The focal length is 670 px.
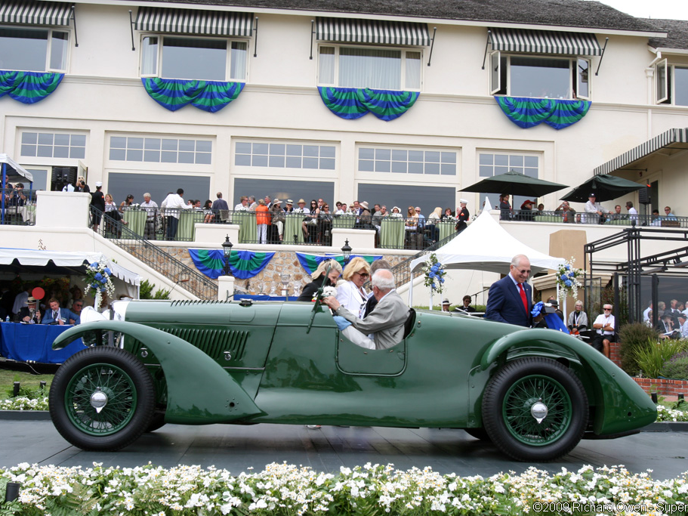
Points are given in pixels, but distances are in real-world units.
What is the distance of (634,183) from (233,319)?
18400 mm

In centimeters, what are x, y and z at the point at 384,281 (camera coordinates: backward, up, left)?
(-593, -21, -35)

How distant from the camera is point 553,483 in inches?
162

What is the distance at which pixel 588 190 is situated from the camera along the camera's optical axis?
2157 cm

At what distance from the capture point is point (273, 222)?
21004mm

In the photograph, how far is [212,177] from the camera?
25.1 metres

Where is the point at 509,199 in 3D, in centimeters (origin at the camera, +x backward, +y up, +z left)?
(-2394, 207, -587)

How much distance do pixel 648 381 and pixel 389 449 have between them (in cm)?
788

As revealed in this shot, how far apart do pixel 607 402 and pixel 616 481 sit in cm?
140

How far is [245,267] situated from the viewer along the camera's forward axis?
20.1m

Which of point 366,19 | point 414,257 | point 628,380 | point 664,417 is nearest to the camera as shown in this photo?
point 628,380

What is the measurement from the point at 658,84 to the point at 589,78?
2.76 metres

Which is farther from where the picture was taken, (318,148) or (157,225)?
(318,148)

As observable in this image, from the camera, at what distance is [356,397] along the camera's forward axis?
5.36 meters

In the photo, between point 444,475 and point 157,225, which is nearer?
point 444,475

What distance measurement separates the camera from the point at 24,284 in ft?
57.2

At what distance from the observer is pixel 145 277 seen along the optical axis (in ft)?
62.1

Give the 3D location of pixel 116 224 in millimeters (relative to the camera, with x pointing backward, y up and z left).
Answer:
(-19714, 971, 6643)

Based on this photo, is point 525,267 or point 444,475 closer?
point 444,475

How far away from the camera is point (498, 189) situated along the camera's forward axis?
2095cm

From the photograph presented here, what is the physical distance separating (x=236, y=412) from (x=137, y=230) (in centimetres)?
1664

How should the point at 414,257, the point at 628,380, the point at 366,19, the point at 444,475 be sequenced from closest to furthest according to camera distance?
the point at 444,475, the point at 628,380, the point at 414,257, the point at 366,19

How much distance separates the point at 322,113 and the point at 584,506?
23.0 metres
